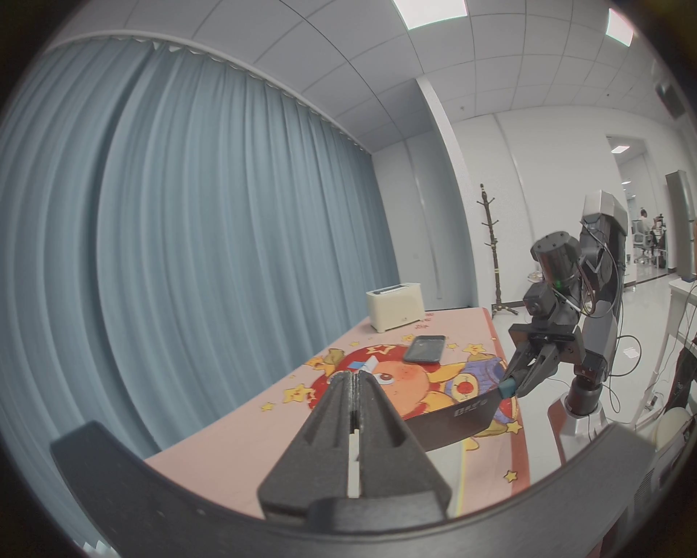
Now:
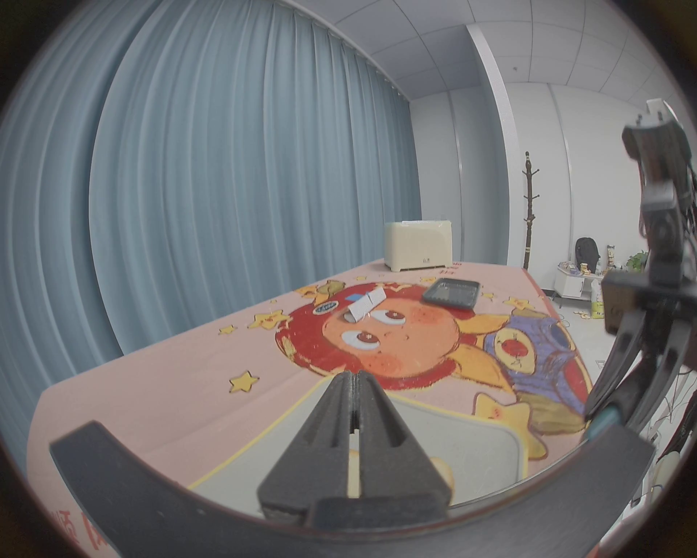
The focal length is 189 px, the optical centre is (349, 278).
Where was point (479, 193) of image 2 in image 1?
[443, 228]
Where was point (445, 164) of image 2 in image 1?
[410, 206]
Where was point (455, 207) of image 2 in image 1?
[424, 244]
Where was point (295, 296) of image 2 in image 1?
[307, 369]
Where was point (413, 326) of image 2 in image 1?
[399, 383]
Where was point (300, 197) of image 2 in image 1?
[287, 268]
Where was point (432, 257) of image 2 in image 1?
[408, 316]
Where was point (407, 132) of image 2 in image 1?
[372, 183]
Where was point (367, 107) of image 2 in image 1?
[334, 169]
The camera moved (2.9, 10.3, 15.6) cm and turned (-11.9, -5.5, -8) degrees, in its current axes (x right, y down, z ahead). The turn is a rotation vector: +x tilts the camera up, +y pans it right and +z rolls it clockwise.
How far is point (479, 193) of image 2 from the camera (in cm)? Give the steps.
Same point in image 1: (443, 228)
Lens distortion: too large to triangulate
Depth ≈ 208.2 cm
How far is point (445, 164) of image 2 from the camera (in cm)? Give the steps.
Same point in image 1: (410, 206)
Lens distortion: too large to triangulate
Depth ≈ 223.5 cm
